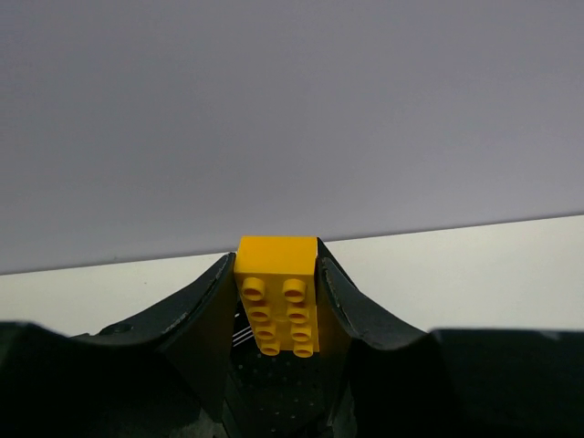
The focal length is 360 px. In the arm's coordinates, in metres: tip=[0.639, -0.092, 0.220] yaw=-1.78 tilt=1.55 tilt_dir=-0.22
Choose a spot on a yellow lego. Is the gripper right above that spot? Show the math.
Yellow lego: pixel (276, 296)
Where the gripper would land: (276, 263)
Gap right in the picture ≈ 0.000 m
Gap up in the picture ≈ -0.015 m
Picture right, in the arm's axes = (cos(yaw), sin(yaw)) = (cos(-1.78), sin(-1.78)) = (-0.208, -0.978)
Picture up, in the arm's axes = (-sin(yaw), cos(yaw)) = (0.978, -0.208)
Move = gap right × picture right + gap up × picture up = 0.000 × (-0.208, -0.978) + (-0.015) × (0.978, -0.208) = (-0.015, 0.003) m
Target = tip + move = (0.639, -0.092) + (-0.015, 0.003) = (0.624, -0.089) m
Length of the move = √((-0.015)² + 0.003²) = 0.015 m
Lined up (within 0.02 m)? 0.015 < 0.02, so yes
